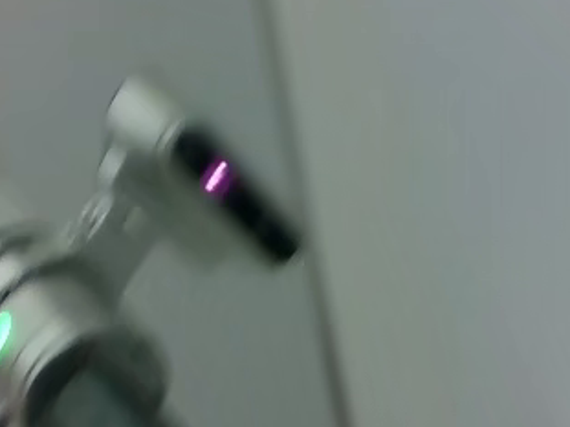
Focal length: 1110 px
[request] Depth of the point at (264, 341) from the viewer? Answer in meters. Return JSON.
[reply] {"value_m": 1.437}
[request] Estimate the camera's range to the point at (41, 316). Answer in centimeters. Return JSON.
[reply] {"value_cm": 41.0}
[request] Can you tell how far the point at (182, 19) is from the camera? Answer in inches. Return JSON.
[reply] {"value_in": 52.9}
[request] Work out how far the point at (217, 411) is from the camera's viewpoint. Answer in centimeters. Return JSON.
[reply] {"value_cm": 145.1}
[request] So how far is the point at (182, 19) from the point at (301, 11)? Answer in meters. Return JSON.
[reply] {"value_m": 0.233}
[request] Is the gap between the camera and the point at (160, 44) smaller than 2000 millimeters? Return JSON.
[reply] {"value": true}
